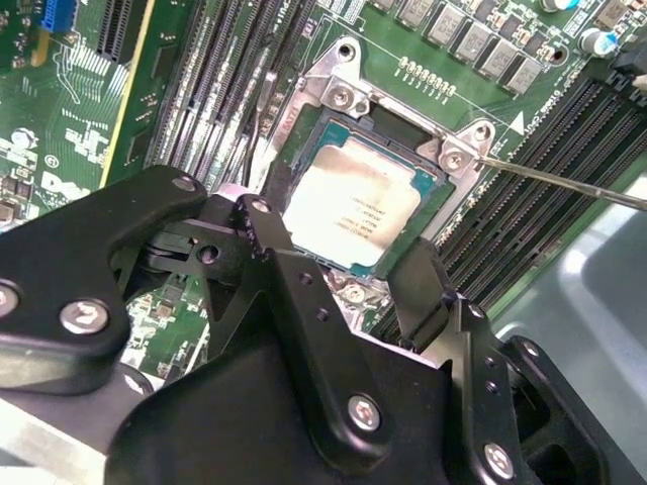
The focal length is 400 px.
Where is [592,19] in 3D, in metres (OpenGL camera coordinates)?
(0.086, 0.070, -0.126)

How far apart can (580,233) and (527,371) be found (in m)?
0.09

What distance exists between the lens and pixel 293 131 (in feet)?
0.48

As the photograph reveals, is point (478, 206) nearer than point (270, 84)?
No

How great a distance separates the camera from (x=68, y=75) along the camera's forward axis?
5.50 inches

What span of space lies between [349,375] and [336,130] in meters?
0.10

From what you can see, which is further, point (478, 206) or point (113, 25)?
point (478, 206)

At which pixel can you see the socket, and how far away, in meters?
(339,95), 0.135 meters

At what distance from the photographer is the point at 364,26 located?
129 mm

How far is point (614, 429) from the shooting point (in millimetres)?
124

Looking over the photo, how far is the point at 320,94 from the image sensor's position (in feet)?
0.46

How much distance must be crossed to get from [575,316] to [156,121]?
0.17 meters

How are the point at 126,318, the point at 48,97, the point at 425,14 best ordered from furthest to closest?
the point at 48,97, the point at 425,14, the point at 126,318

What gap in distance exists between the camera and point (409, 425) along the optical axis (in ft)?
0.24

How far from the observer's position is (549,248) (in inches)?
6.56

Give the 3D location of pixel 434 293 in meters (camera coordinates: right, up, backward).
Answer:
(0.035, -0.016, -0.123)

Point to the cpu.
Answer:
(359, 207)

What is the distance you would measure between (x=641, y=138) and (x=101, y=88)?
0.19 m

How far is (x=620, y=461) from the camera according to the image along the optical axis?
8.5 cm
